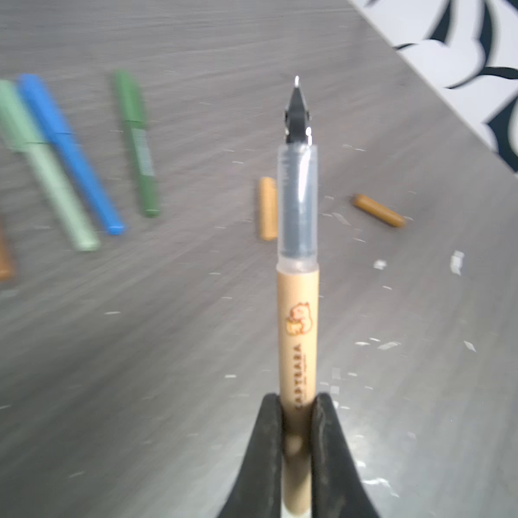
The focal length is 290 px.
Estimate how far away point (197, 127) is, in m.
0.273
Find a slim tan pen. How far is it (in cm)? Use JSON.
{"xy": [296, 153], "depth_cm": 7.1}
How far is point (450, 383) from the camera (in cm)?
25.6
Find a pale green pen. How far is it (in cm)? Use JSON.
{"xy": [23, 137], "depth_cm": 19.7}
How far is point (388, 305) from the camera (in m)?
0.267
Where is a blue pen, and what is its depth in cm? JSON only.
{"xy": [43, 106], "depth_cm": 21.1}
